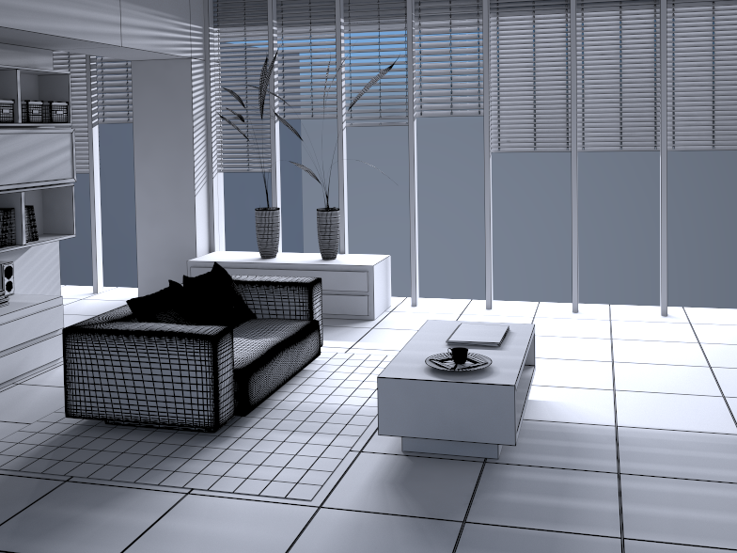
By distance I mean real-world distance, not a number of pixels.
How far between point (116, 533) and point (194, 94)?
4749mm

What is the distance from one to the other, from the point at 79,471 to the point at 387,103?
169 inches

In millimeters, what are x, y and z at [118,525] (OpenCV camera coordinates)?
(-994, 979, 3492)

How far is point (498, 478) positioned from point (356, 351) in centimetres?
226

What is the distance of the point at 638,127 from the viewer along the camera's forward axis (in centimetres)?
673

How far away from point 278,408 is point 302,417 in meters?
0.21

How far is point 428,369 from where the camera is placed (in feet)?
13.5

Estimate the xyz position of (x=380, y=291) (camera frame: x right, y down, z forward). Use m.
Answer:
(0.10, 0.12, 7.03)

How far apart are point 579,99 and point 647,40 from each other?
0.72 metres

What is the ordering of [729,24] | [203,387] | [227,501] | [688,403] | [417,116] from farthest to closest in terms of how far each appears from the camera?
1. [417,116]
2. [729,24]
3. [688,403]
4. [203,387]
5. [227,501]

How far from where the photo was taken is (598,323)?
21.7 feet

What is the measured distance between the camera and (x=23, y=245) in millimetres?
5792

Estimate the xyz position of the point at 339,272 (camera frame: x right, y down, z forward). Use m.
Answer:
(-0.23, -0.04, 6.86)

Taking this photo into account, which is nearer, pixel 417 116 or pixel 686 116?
pixel 686 116

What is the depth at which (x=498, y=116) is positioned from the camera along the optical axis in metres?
7.00

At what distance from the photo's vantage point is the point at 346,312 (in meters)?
6.91

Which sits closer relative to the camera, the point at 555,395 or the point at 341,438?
the point at 341,438

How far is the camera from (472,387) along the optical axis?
3.91m

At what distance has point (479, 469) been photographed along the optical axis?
3927mm

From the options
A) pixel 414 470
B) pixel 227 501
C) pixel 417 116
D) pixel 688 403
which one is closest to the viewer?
pixel 227 501

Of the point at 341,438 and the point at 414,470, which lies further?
the point at 341,438

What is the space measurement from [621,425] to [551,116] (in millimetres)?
3253

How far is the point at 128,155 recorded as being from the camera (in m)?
14.8
